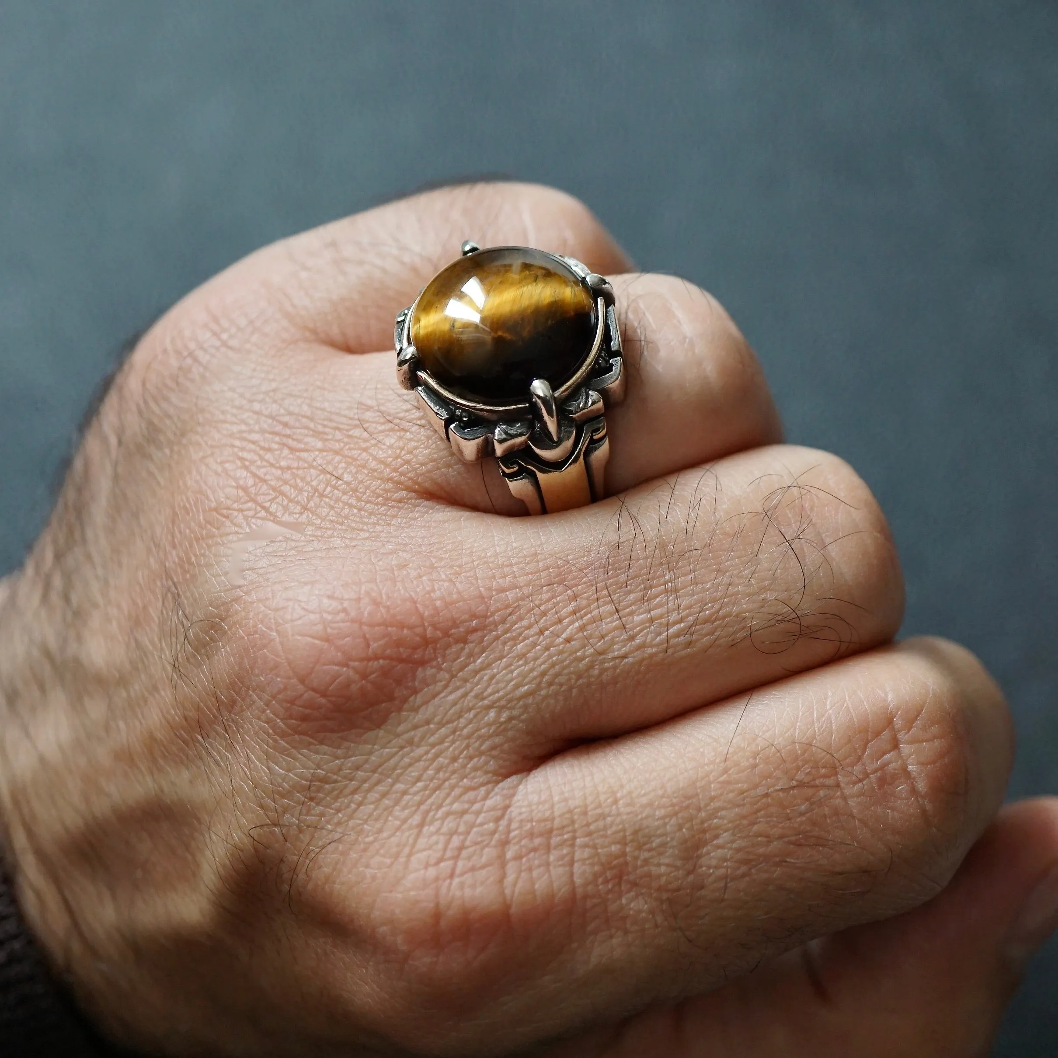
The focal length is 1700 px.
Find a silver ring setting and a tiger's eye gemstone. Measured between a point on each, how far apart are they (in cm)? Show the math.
Silver ring setting: at (519, 368), depth ≈ 14.9 cm
Tiger's eye gemstone: at (502, 323), depth ≈ 14.9 cm
Difference across the image ≈ 0.4 cm
Depth difference = 14.9 − 14.9 = 0.0 cm
Total distance = √(difference across the image² + depth difference²) = √(0.4² + 0.0²) = 0.4 cm
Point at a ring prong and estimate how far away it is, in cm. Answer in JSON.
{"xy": [545, 407], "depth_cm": 14.7}
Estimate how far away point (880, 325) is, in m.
0.22
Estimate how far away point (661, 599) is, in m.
0.15
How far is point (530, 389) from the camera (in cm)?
14.9
